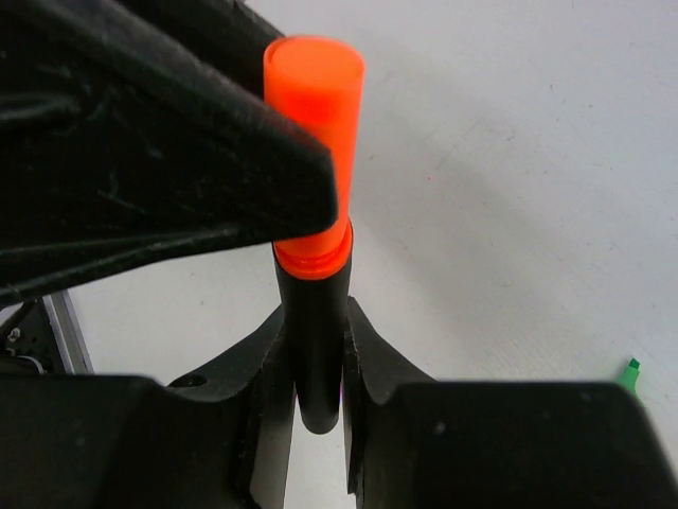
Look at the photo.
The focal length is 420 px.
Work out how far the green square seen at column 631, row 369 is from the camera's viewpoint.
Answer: Approx. 25.7 cm.
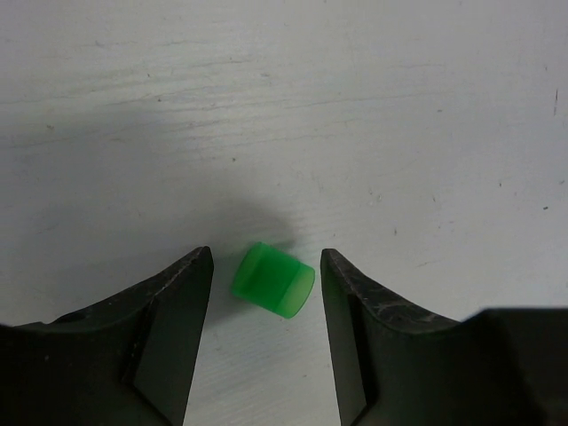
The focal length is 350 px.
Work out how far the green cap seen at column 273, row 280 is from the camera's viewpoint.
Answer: Approx. 15.3 cm.
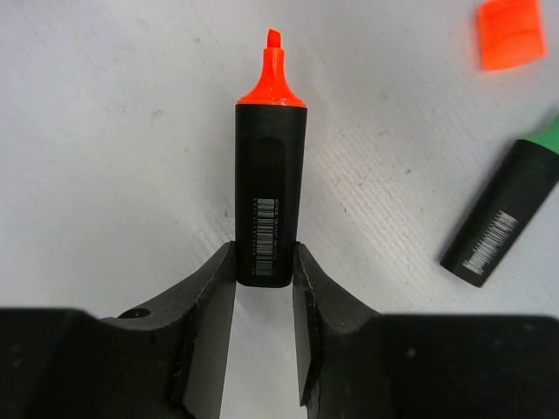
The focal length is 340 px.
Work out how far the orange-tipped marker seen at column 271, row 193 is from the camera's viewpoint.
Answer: Approx. 13.1 cm.
